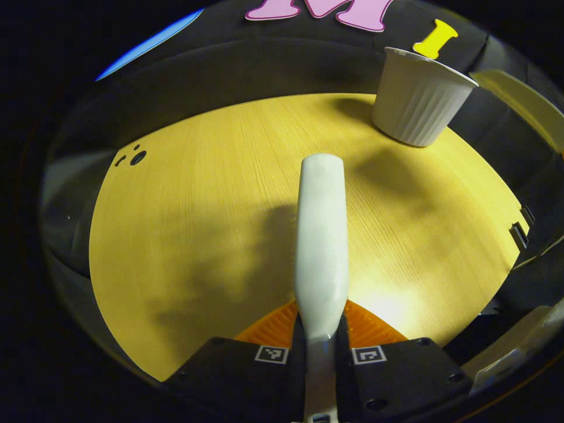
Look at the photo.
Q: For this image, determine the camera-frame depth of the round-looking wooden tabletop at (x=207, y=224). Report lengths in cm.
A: Roughly 23.7 centimeters.
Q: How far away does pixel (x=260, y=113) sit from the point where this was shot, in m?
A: Roughly 0.374 meters.
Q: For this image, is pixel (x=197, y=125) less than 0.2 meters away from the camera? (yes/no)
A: No.
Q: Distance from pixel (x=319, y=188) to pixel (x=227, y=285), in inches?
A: Roughly 6.3 inches.
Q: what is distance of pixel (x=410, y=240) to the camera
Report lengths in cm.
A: Roughly 20.8 centimeters.
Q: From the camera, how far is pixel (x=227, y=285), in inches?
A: Roughly 7.7 inches.
